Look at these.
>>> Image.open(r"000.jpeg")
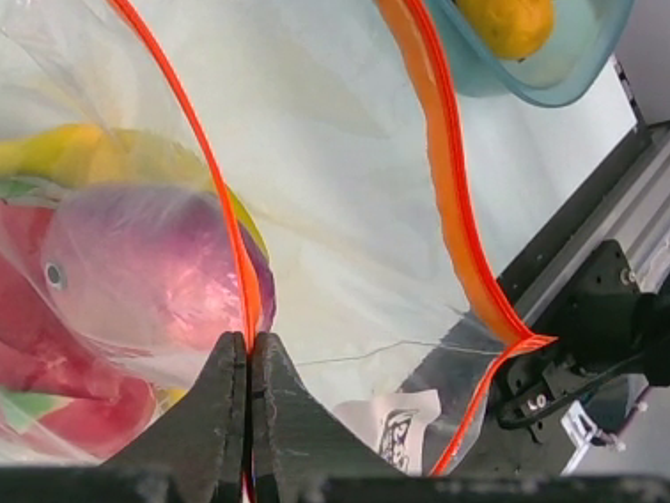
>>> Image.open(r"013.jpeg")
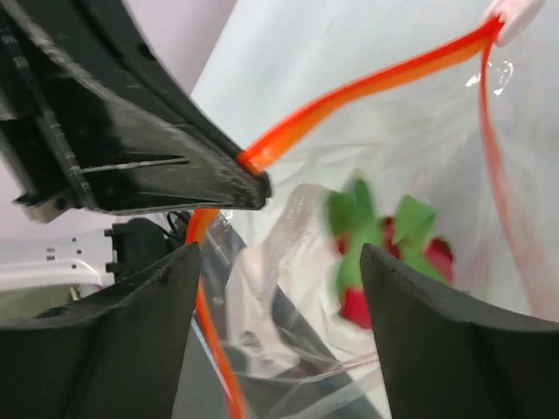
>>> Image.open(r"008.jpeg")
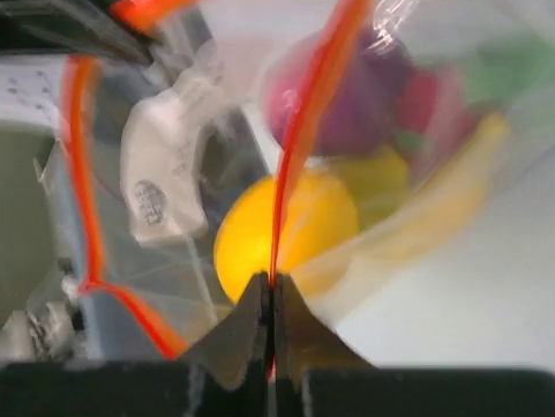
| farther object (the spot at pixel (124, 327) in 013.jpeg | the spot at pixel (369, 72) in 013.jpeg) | the spot at pixel (369, 72) in 013.jpeg |
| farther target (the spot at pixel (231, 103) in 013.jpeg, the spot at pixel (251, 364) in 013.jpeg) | the spot at pixel (231, 103) in 013.jpeg |
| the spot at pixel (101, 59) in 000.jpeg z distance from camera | 0.362 m |
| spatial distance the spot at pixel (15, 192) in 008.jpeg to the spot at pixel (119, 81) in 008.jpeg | 2.199 m |
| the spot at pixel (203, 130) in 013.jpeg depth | 0.150 m |
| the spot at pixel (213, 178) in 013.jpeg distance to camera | 0.152 m |
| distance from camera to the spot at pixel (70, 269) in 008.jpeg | 0.931 m |
